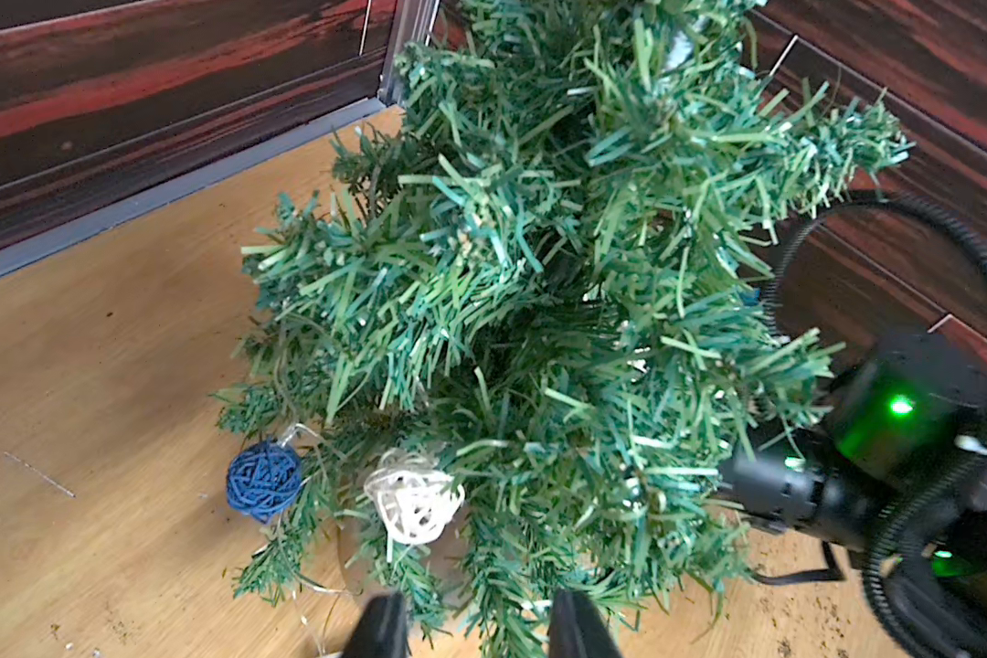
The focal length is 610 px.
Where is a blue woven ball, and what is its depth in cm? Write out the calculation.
Location: (267, 468)
Edges: (231, 462), (297, 495)
Apparent size = √((297 - 231)² + (495 - 462)²) = 74 px
Actual size ≈ 3.0 cm
Depth = focal length × actual size / apparent size = 610 × 3.0 / 74 = 24.7 cm
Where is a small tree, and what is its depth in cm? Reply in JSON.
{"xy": [516, 320], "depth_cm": 19.5}
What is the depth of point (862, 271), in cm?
53.7
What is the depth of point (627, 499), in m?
0.173
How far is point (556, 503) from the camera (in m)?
0.182
